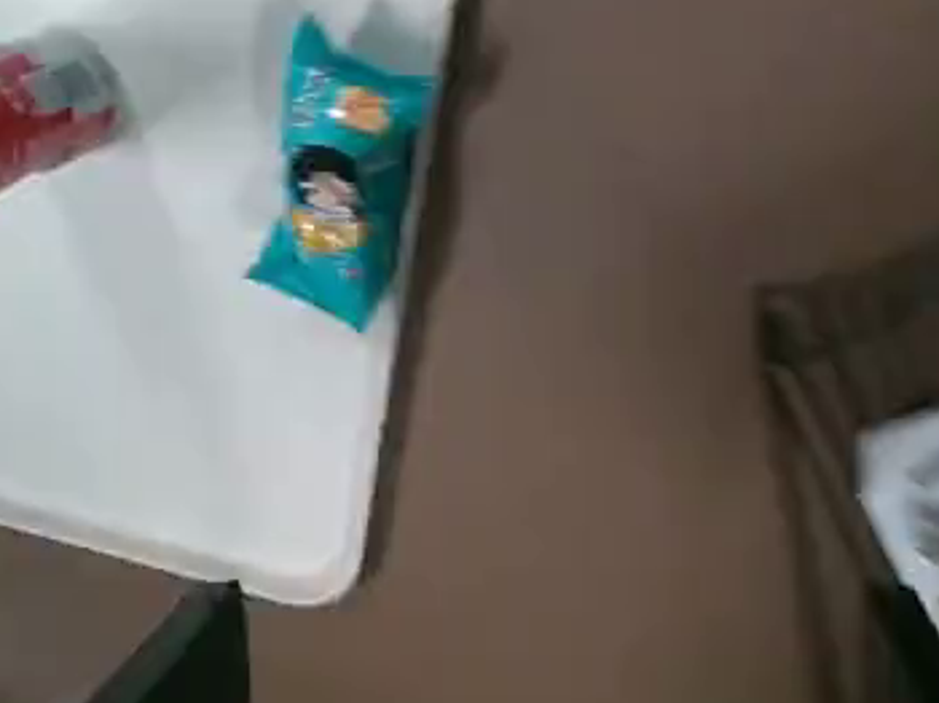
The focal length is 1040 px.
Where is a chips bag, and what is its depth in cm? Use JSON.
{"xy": [355, 116], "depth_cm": 35.7}
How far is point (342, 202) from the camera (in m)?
0.364
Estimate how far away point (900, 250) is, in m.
0.392
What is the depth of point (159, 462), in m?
0.468
